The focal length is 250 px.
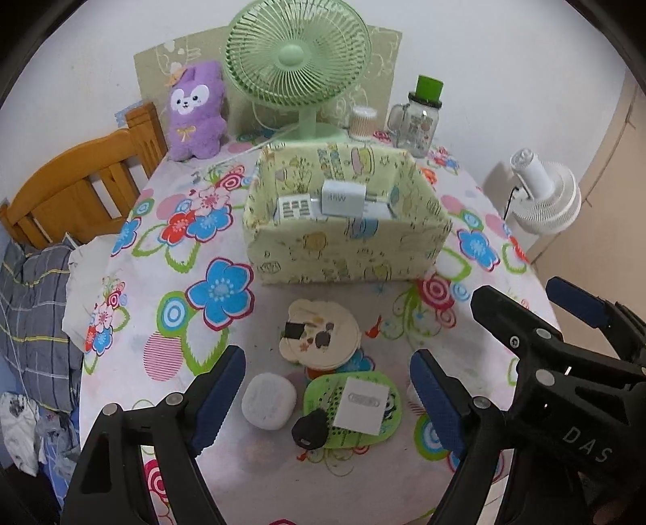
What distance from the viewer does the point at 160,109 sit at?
37.7cm

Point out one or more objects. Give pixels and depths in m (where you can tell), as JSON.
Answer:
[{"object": "white rounded case", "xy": [268, 402], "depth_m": 0.194}, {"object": "purple plush", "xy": [196, 113], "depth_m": 0.350}, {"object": "white square box", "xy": [361, 404], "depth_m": 0.185}, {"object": "green lid", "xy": [429, 89], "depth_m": 0.338}, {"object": "round beige case", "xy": [319, 335], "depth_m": 0.241}, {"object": "white floor fan", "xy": [543, 194]}]

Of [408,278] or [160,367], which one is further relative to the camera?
[408,278]

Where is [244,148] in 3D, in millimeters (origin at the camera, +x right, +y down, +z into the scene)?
(-174, -285, 452)

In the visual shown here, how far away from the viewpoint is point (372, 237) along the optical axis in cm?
21.4

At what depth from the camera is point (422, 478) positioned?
0.172 m

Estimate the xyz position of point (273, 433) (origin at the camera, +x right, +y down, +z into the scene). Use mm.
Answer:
(-48, 140, 195)

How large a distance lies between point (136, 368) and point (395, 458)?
29.1 centimetres

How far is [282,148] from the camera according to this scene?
278 millimetres

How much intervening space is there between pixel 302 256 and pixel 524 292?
34.3cm

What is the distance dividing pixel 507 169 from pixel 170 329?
1.052m

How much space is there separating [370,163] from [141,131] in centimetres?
52.8

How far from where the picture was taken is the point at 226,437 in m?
0.187

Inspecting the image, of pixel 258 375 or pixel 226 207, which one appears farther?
pixel 226 207

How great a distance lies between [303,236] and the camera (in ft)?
0.669

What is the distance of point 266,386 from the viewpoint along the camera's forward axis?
202 millimetres

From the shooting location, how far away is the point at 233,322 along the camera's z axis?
0.251 metres

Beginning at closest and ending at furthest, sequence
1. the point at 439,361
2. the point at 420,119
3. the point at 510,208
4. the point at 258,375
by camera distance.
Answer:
the point at 258,375 → the point at 439,361 → the point at 420,119 → the point at 510,208
